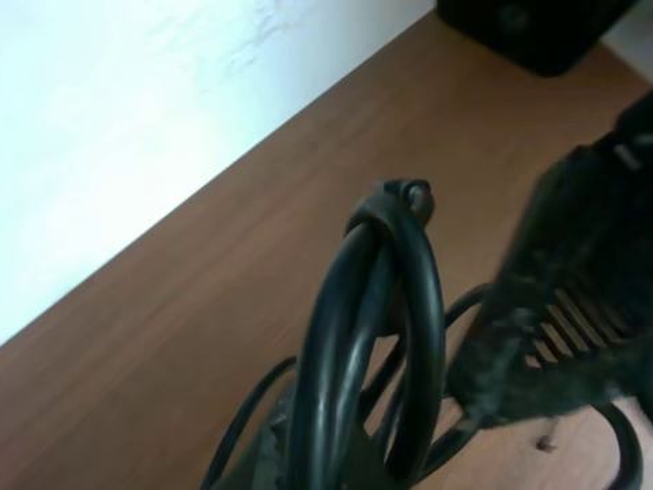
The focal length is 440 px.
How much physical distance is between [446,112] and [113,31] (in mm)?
423

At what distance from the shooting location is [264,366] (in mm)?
430

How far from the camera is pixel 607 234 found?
115 millimetres

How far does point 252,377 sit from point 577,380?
36.3 cm

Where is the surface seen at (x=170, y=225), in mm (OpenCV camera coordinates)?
(-200, -25, 561)

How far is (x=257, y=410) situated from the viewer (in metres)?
0.404

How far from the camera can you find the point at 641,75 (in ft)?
2.001

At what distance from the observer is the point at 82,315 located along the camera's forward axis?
1.625 feet

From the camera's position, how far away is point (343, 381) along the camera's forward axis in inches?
2.68

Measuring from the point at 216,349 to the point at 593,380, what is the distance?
15.57 inches

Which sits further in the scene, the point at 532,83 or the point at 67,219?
the point at 532,83

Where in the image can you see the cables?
(380, 300)

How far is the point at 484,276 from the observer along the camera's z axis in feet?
1.496

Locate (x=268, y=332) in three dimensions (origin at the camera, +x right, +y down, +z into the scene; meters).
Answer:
(-0.060, 0.090, 0.452)

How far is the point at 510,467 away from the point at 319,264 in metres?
0.262

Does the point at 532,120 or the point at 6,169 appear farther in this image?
the point at 532,120

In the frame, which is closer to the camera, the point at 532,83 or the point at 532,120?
the point at 532,120

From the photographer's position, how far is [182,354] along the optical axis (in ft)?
1.476
